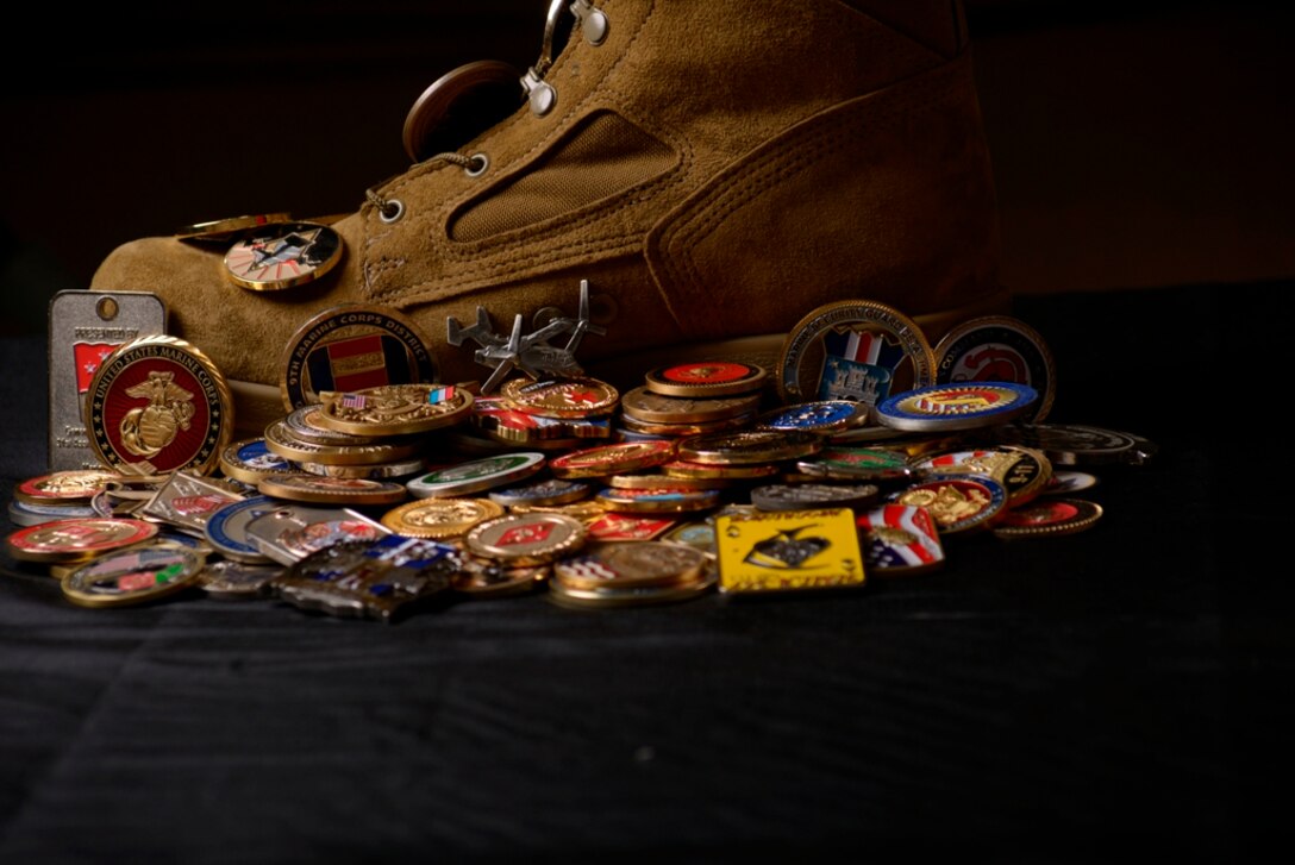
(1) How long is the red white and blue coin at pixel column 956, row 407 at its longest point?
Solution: 0.047 m
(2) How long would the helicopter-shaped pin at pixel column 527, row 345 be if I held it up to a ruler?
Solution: 0.049 m
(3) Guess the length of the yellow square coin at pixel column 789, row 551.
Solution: 0.036 m
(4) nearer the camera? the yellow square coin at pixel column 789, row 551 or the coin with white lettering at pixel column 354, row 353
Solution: the yellow square coin
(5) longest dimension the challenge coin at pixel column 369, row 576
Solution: 0.049 m
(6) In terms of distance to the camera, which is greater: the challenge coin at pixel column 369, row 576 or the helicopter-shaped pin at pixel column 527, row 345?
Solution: the helicopter-shaped pin
